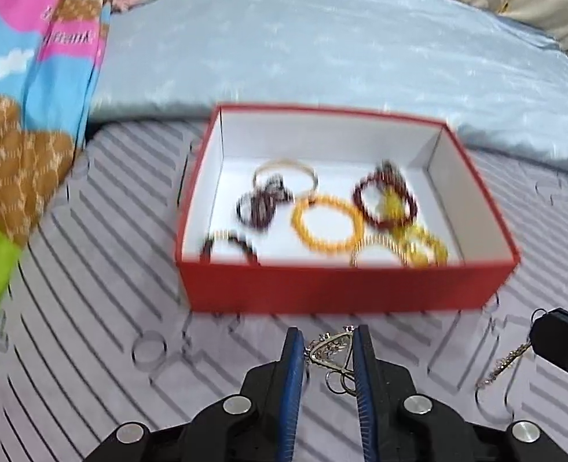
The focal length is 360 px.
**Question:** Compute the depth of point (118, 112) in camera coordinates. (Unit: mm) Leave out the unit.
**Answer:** 389

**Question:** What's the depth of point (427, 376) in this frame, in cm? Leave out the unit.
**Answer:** 21.8

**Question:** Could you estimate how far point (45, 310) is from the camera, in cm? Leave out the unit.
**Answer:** 23.5

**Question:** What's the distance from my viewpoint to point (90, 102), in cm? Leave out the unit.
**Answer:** 38.2

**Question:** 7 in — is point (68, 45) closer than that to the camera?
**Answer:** no

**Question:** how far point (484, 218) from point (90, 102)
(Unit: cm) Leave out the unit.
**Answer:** 45.4

